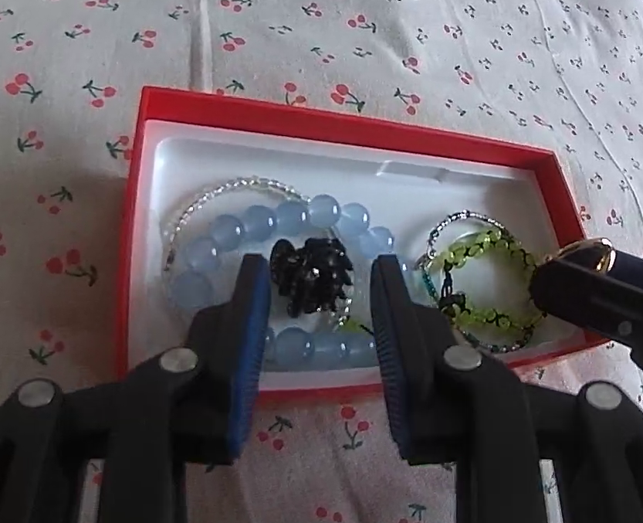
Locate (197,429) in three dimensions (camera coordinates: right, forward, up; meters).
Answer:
(-0.020, 0.073, -0.028)

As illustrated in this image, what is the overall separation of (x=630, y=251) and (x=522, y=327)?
165 mm

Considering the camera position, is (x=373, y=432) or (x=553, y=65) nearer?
(x=373, y=432)

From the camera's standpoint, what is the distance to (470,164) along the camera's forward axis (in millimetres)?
191

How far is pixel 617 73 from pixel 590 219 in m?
0.233

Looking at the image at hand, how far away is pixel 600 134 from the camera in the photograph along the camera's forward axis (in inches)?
12.80

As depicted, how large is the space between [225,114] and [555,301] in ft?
0.417

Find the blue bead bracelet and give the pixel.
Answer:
[210, 259]

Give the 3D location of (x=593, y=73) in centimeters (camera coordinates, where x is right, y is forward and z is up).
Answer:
(26.0, 36.9, 16.4)

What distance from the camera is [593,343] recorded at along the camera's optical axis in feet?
0.518

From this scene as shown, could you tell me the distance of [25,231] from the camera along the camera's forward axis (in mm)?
152

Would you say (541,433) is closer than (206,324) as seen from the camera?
Yes

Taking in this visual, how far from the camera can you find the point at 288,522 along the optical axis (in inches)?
5.80

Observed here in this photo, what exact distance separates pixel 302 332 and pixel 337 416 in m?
0.057

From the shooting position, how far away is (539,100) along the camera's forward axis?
12.34 inches

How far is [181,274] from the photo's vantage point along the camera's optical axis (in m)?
0.132

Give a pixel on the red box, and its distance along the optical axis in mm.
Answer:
(341, 130), 164 mm

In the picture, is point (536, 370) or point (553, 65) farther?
point (553, 65)

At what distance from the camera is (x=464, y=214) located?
0.604 ft
